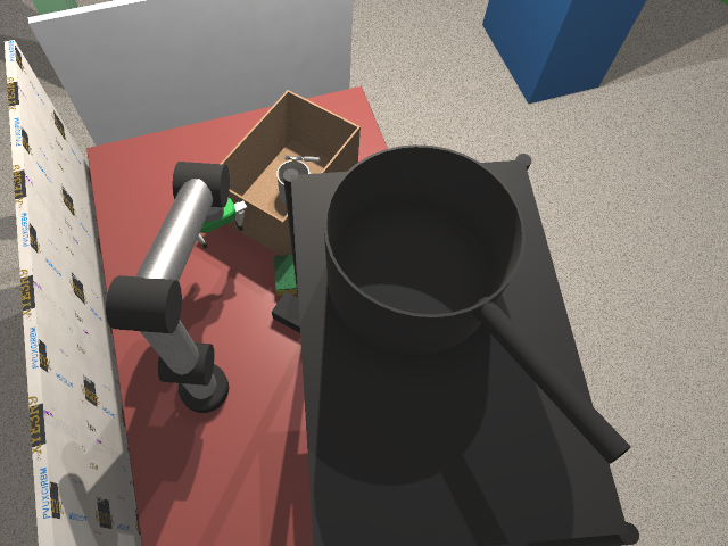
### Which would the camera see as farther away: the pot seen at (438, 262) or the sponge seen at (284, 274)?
the sponge

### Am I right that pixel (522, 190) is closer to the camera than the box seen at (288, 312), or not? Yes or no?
yes

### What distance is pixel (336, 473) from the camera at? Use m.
about 0.60 m

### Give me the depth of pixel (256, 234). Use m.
about 1.35 m

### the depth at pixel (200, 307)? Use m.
about 1.30 m

